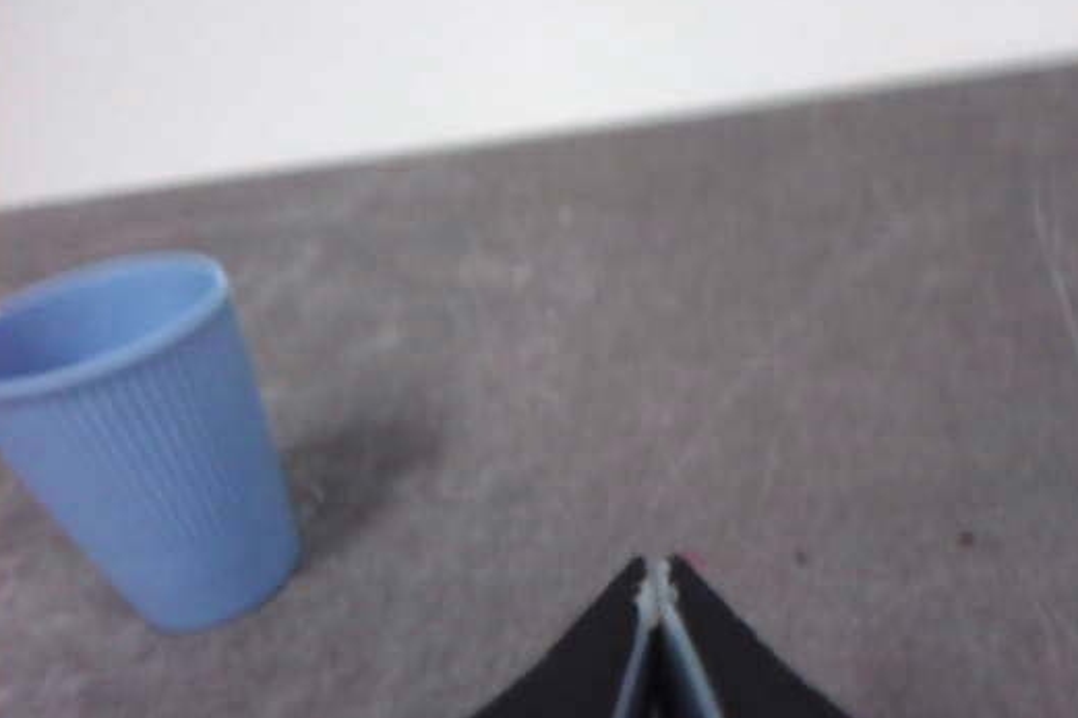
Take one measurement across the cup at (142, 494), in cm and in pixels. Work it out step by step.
True span ≈ 12.2 cm
Opposite edges: (80, 270), (181, 631)
Span in pixels = √((181 − 80)² + (631 − 270)²) = 375 px
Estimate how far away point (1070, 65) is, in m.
0.68
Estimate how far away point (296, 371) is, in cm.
46.2
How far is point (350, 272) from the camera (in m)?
0.56
